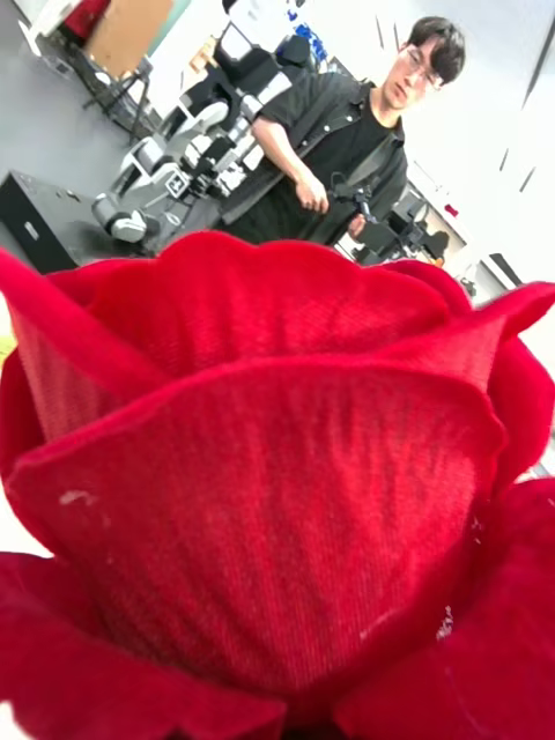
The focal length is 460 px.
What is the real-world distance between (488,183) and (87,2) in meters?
4.172

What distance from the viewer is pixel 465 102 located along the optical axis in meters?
4.225

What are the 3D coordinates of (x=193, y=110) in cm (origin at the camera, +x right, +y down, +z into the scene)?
(-34.6, -110.6, 191.2)

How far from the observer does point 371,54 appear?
4015mm

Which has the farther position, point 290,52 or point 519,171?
point 519,171

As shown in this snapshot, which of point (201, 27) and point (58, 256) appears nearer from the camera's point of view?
point (58, 256)

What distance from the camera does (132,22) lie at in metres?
4.342

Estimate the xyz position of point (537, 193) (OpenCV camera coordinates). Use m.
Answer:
(2.514, -1.699, 4.310)

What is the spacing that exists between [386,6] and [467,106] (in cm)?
113.8

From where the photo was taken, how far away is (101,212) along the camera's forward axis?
214.1 cm

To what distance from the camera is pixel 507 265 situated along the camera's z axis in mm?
4579

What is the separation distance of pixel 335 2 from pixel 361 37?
1.227 ft

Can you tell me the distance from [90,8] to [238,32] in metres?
3.555

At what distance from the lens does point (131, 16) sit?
431.9 cm

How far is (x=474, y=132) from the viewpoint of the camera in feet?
14.167

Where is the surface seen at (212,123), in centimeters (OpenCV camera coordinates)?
(-27.2, -106.8, 194.4)

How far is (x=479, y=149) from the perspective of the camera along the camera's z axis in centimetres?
437.1

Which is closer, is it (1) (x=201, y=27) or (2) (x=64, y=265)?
(2) (x=64, y=265)

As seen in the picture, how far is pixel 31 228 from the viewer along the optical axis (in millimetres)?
1899

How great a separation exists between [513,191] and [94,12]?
437.0 centimetres

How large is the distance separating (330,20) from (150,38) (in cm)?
177.9
